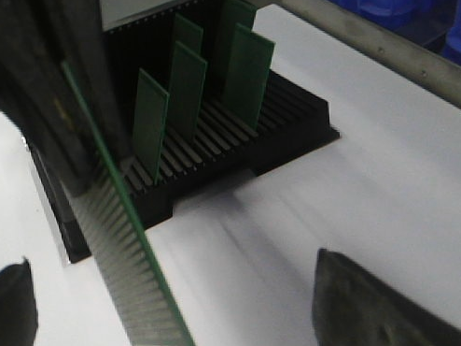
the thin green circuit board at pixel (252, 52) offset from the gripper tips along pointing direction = 0.307 m
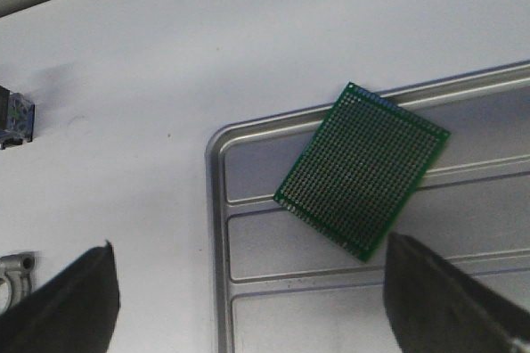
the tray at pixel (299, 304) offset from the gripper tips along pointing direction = 0.091 m
